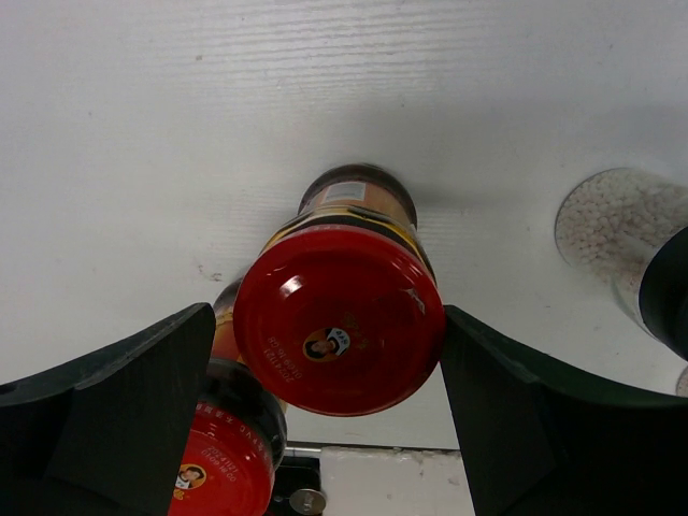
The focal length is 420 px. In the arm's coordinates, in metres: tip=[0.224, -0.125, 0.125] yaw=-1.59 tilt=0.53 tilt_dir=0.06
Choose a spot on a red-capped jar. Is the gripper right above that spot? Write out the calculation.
Red-capped jar: at (340, 333)
Spot straight below the gripper: (323, 312)
Offset right in the image ~ 0.007 m
Offset up in the image ~ 0.005 m (measured in the arm's xy plane; from this camera angle, the point appears below the landing spot)
Image right, in the arm's axes = (cos(yaw), sin(yaw)) = (cos(-1.59), sin(-1.59)) = (-0.019, -1.000)
Image up, in the arm's axes = (-sin(yaw), cos(yaw)) = (1.000, -0.019)
Move = offset right * image right + offset up * image up = 0.007 * (-0.019, -1.000) + 0.005 * (1.000, -0.019) = (0.005, -0.007) m
New position = tip + move = (0.224, -0.125) + (0.005, -0.007) = (0.229, -0.132) m
Length of the move = sqrt(0.005**2 + (-0.007)**2) = 0.009 m
Lined up (within 0.02 m)? 0.009 < 0.02, so yes
